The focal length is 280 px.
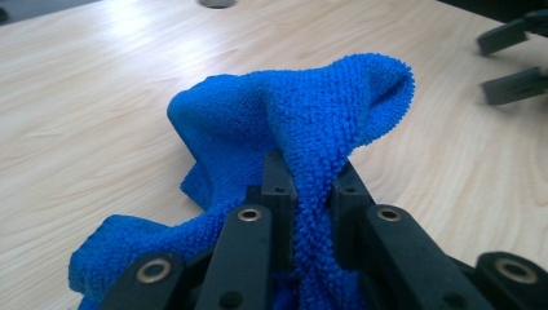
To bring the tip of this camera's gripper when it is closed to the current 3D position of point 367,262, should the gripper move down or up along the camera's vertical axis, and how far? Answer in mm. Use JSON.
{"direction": "down", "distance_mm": 20}

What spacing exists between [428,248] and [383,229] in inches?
0.40

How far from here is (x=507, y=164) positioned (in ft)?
0.69

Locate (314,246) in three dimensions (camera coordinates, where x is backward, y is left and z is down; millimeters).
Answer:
(-82, -12, 26)

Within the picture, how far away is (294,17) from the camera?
0.34 metres

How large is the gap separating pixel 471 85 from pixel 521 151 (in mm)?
84

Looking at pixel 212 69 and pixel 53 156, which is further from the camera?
pixel 212 69

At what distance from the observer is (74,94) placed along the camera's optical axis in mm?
225

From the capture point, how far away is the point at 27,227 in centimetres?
15.4

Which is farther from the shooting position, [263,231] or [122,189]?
[122,189]

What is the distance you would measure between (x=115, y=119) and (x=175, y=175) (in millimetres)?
74

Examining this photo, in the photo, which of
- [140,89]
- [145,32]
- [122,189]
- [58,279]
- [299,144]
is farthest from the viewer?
[145,32]

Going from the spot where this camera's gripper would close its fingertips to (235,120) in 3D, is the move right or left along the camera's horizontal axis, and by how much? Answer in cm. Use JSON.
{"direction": "left", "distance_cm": 2.7}

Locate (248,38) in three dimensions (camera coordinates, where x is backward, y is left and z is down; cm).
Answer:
(-30.1, 2.8, -12.6)

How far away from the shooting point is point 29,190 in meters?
0.17

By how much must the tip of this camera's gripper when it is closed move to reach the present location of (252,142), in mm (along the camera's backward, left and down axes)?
(-13, 19, -13)

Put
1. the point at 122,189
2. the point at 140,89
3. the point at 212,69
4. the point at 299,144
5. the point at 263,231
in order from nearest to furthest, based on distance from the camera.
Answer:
the point at 263,231
the point at 299,144
the point at 122,189
the point at 140,89
the point at 212,69

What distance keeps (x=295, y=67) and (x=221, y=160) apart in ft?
0.54

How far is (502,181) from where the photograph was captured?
0.654 feet

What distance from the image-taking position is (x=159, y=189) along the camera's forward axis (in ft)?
0.58

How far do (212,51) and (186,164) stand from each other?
0.470ft

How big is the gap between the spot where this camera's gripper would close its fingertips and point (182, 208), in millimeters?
88

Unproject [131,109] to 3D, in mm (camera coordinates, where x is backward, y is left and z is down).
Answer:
(-219, 112, -36)

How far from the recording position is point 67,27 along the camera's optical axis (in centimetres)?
28.9

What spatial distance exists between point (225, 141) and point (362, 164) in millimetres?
107

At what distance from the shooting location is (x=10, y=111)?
208 mm
